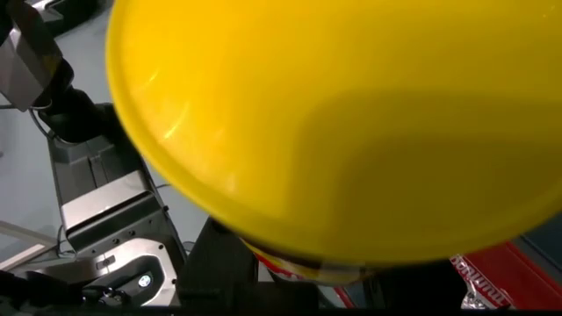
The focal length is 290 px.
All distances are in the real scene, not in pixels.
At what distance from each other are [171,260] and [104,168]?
8.17 inches

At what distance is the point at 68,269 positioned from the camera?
41.9cm

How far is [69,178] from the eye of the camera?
1.603ft

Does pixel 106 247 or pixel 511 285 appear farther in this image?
pixel 106 247

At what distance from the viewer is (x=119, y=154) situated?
1.682ft

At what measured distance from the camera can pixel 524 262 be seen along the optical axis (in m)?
0.217

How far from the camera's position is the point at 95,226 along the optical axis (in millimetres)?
454

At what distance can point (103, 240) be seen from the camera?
1.491 ft

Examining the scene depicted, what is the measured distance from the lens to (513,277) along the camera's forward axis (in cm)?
22.7

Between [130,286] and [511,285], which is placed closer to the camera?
[511,285]

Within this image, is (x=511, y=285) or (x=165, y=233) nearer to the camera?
(x=511, y=285)

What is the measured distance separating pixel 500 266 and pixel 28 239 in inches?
69.57

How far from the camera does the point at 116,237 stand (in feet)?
1.496

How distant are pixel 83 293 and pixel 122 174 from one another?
0.185 meters

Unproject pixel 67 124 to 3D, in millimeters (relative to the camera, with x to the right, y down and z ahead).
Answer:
(-347, -57, 473)

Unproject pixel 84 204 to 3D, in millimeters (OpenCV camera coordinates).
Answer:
(-312, 73, 465)

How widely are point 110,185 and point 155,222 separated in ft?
0.329

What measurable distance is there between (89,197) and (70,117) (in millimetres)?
136

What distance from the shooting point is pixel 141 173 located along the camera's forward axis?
500 millimetres

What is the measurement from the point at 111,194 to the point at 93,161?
77mm

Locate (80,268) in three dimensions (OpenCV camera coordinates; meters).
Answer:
(-0.293, 0.161, 0.427)
